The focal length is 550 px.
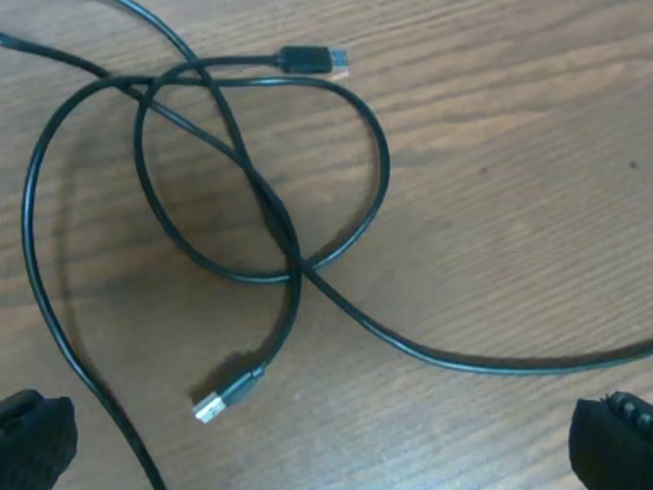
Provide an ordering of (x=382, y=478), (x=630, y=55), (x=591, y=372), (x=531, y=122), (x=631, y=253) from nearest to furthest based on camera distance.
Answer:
(x=382, y=478), (x=591, y=372), (x=631, y=253), (x=531, y=122), (x=630, y=55)

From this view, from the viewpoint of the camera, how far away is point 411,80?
318mm

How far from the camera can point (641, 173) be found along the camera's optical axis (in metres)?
0.308

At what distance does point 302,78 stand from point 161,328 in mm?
156

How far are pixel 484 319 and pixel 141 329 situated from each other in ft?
0.548

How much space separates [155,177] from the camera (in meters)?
0.289

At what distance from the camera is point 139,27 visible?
318 millimetres

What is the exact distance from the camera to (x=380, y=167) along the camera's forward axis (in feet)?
0.980

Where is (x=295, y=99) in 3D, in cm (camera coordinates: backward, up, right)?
(-30.9, 8.2, -1.7)

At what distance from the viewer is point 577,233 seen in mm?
294

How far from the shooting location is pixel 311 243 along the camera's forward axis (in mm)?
283

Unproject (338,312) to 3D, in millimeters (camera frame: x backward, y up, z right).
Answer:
(-272, -33, 6)

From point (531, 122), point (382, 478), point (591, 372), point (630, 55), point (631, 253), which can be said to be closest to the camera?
point (382, 478)

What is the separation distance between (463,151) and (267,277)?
0.424 feet

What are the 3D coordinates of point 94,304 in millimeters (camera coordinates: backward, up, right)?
(-266, -29, -112)

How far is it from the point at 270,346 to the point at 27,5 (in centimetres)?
24.7

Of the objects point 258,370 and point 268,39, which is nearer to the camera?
point 258,370

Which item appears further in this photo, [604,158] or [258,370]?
[604,158]

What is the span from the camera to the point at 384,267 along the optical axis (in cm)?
28.1

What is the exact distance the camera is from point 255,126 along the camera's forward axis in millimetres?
302

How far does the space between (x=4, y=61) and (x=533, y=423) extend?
1.111 ft

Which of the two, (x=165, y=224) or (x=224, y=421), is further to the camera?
(x=165, y=224)

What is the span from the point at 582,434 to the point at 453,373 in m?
0.176
